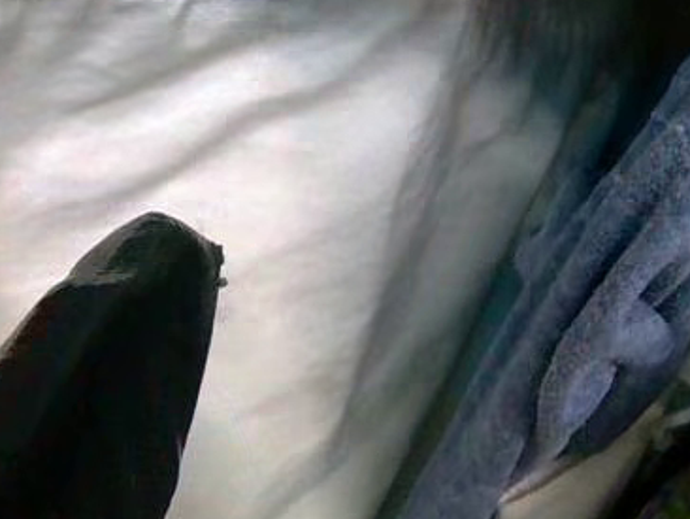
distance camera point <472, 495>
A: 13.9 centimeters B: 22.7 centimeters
B
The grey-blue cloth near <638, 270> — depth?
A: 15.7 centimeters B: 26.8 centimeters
A
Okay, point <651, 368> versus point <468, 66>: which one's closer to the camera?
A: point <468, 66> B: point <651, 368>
B
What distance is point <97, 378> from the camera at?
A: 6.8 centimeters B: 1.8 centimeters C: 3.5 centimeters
A
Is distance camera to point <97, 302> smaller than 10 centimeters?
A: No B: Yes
B
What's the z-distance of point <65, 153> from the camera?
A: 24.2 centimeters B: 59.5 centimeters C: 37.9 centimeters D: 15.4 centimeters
A
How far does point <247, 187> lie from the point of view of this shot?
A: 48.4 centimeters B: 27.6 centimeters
B
